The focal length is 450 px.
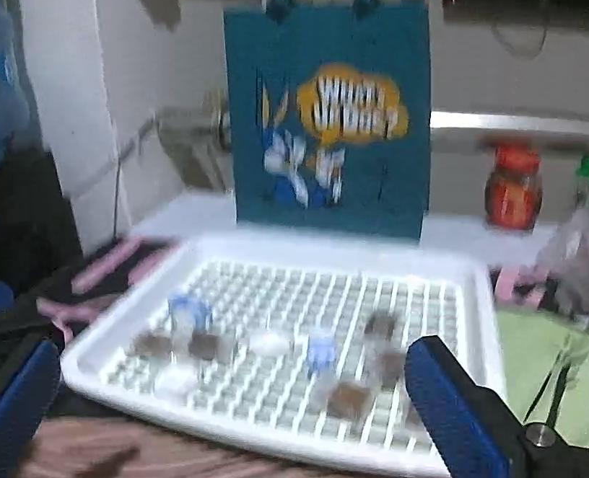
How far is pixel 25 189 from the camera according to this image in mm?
552

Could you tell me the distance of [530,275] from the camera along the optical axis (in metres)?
0.450

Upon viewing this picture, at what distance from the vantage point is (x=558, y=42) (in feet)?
4.499

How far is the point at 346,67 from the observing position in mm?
524

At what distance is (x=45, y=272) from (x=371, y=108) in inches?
21.04

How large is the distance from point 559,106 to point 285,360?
1.667 metres

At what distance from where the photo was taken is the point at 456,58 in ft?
5.004

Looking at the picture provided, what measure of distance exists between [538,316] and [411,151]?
25.2cm

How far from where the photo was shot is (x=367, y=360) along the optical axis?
0.345 metres

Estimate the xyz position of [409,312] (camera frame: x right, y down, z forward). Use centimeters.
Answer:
(10.8, 6.8, 40.1)

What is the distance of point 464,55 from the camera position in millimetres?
1511

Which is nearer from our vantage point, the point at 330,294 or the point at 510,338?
the point at 510,338

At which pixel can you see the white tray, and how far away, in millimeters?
(480,308), 359 millimeters

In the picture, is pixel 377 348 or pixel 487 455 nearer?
pixel 487 455

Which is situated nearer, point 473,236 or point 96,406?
point 96,406

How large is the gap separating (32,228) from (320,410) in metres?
0.511

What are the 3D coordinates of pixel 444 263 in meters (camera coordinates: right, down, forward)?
(0.155, 0.026, 0.438)

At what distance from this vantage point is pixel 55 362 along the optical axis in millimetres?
105
